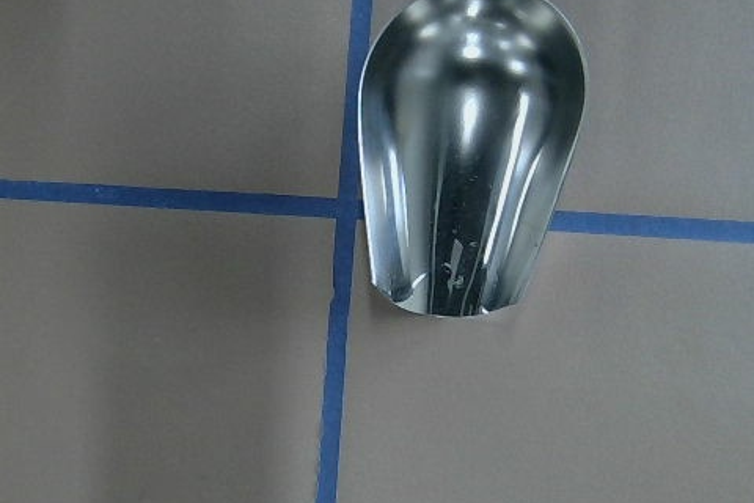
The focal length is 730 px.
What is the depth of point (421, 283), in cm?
34.0
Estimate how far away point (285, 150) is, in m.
0.36
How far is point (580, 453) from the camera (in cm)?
35.0
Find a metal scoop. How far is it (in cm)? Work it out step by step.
Position in the image: (473, 85)
Edges: (360, 117), (580, 117)
Apparent size = 580 - 360 = 220 px
True size ≈ 9.4 cm
Depth = focal length * true size / apparent size = 730 * 9.4 / 220 = 31.2 cm
